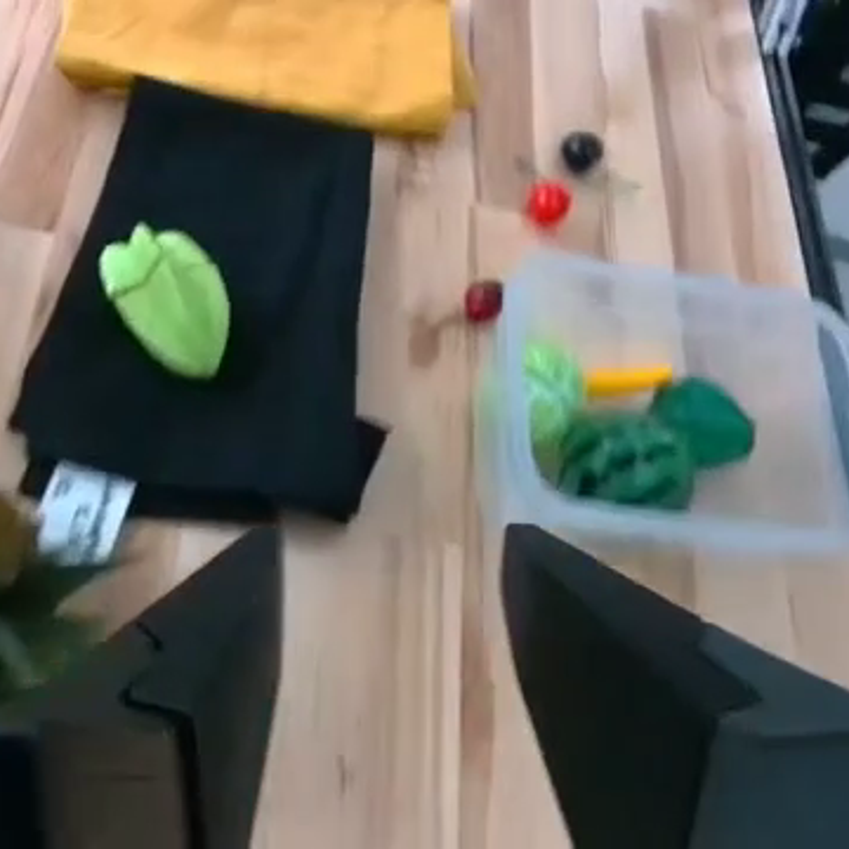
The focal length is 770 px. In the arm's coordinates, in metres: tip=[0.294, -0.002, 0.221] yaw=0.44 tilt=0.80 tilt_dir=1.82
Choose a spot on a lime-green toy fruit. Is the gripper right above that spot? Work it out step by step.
Lime-green toy fruit: pixel (161, 279)
Where the gripper would land: (257, 711)
Error right in the picture ≈ -0.055 m
Error up in the picture ≈ 0.179 m
Picture right, in the arm's axes = (cos(yaw), sin(yaw)) = (cos(0.44), sin(0.44)) = (0.905, 0.426)
Picture up, in the arm's axes = (-sin(yaw), cos(yaw)) = (-0.426, 0.905)
Move = error right · picture right + error up · picture up = -0.055 · (0.905, 0.426) + 0.179 · (-0.426, 0.905) = (-0.126, 0.139) m
Target = tip + move = (0.294, -0.002) + (-0.126, 0.139) = (0.168, 0.137) m
Length of the move = √((-0.126)² + 0.139²) = 0.188 m
Lined up (within 0.02 m)? 0.188 ≥ 0.02, so no
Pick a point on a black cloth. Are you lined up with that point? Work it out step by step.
Black cloth: pixel (246, 444)
Where the gripper would land: (257, 711)
Error right in the picture ≈ -0.011 m
Error up in the picture ≈ 0.115 m
Picture right, in the arm's axes = (cos(yaw), sin(yaw)) = (cos(0.44), sin(0.44)) = (0.905, 0.426)
Picture up, in the arm's axes = (-sin(yaw), cos(yaw)) = (-0.426, 0.905)
Move = error right · picture right + error up · picture up = -0.011 · (0.905, 0.426) + 0.115 · (-0.426, 0.905) = (-0.059, 0.099) m
Target = tip + move = (0.294, -0.002) + (-0.059, 0.099) = (0.235, 0.097) m
Length of the move = √((-0.059)² + 0.099²) = 0.115 m
Lined up (within 0.02 m)? 0.115 ≥ 0.02, so no
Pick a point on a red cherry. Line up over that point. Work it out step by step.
Red cherry: pixel (550, 199)
Where the gripper would land: (257, 711)
Error right in the picture ≈ 0.156 m
Error up in the picture ≈ 0.279 m
Picture right, in the arm's axes = (cos(yaw), sin(yaw)) = (cos(0.44), sin(0.44)) = (0.905, 0.426)
Picture up, in the arm's axes = (-sin(yaw), cos(yaw)) = (-0.426, 0.905)
Move = error right · picture right + error up · picture up = 0.156 · (0.905, 0.426) + 0.279 · (-0.426, 0.905) = (0.022, 0.319) m
Target = tip + move = (0.294, -0.002) + (0.022, 0.319) = (0.316, 0.317) m
Length of the move = √(0.022² + 0.319²) = 0.320 m
Lined up to begin with (within 0.02 m)? 0.320 ≥ 0.02, so no
